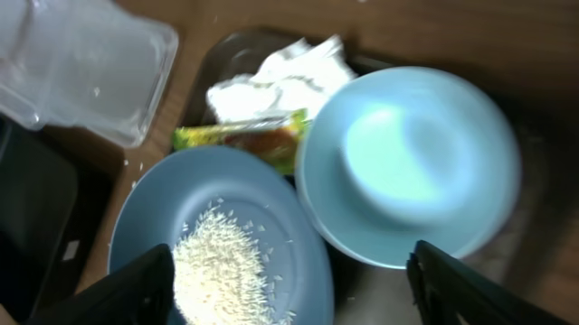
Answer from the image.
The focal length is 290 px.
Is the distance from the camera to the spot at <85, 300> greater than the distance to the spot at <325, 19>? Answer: no
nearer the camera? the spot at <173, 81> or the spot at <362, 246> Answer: spot at <362, 246>
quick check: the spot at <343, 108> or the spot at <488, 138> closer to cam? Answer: spot at <488, 138>
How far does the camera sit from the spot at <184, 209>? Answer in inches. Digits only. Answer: 10.8
